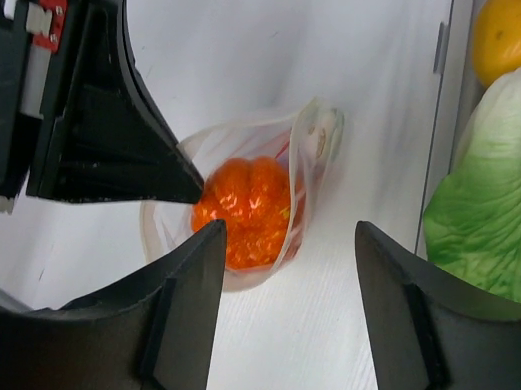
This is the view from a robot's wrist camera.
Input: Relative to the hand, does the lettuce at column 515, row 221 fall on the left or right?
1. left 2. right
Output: 2
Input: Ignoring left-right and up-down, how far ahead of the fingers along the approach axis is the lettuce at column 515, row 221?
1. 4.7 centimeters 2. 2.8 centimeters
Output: 1
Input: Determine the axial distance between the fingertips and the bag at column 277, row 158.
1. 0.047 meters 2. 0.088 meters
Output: 2
